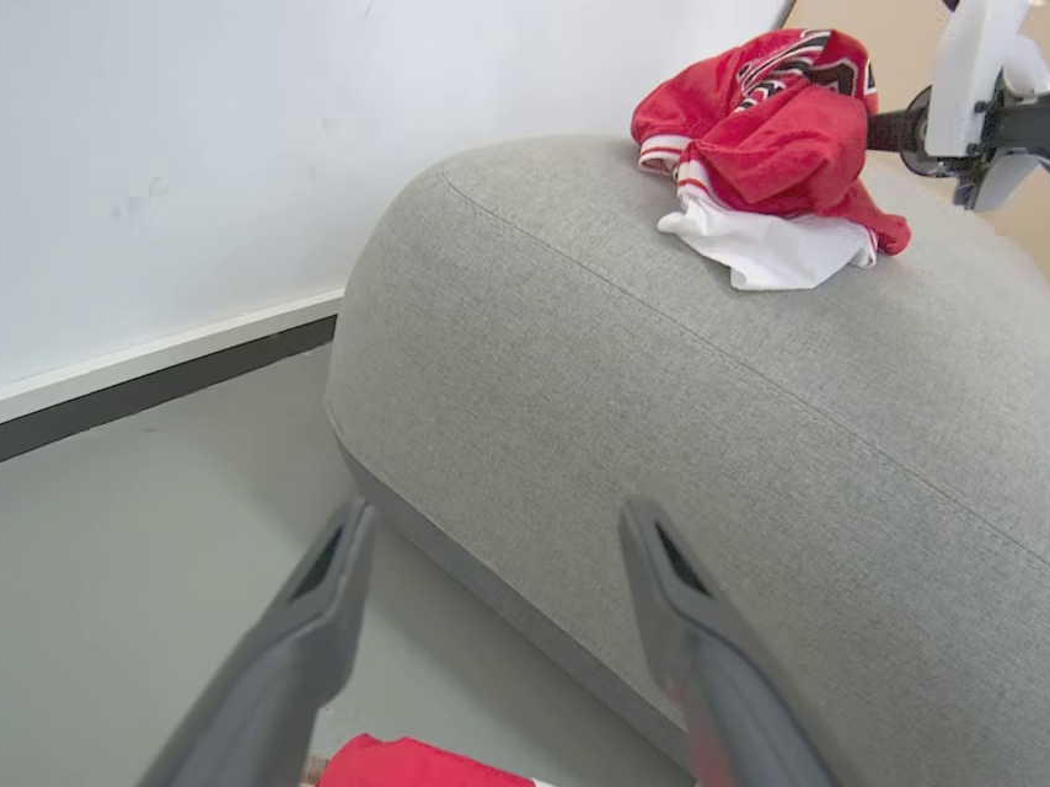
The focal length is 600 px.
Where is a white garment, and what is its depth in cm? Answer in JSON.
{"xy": [781, 253], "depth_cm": 35.3}
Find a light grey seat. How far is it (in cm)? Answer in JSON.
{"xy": [868, 432], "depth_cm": 30.7}
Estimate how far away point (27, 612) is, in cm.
42.6
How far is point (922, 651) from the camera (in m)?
0.297
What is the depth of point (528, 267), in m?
0.359
